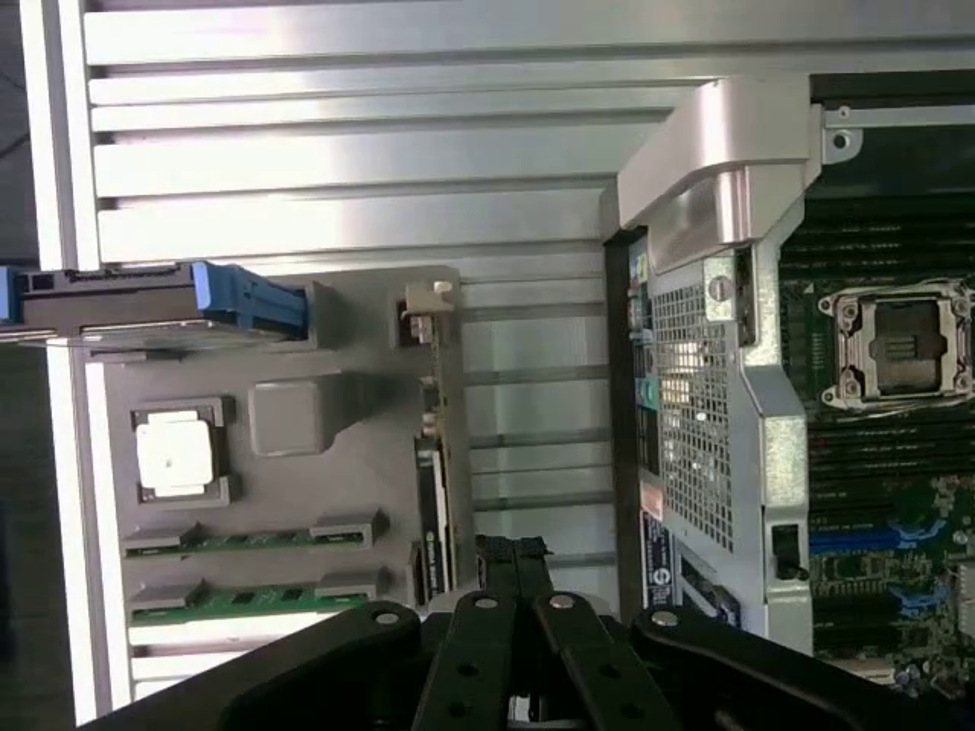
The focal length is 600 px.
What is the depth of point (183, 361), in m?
0.361
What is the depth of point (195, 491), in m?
0.352
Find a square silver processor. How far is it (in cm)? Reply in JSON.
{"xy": [902, 335], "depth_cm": 36.3}
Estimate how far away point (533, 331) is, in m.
0.376
